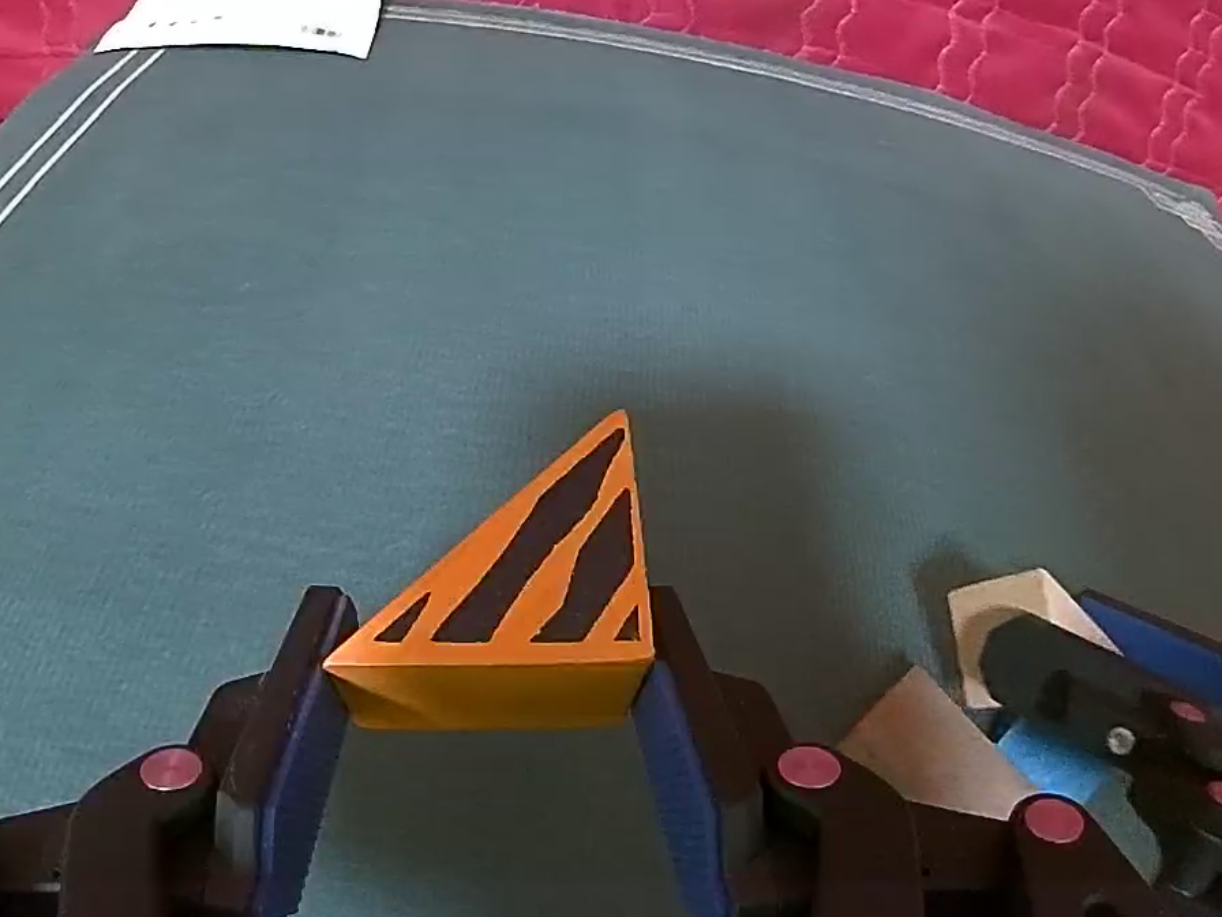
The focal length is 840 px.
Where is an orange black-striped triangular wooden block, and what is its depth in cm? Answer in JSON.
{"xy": [527, 627], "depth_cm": 10.1}
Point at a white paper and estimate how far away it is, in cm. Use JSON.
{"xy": [186, 6], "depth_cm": 41.2}
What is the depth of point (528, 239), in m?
0.29
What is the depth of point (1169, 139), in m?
0.46
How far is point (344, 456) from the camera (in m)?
0.21
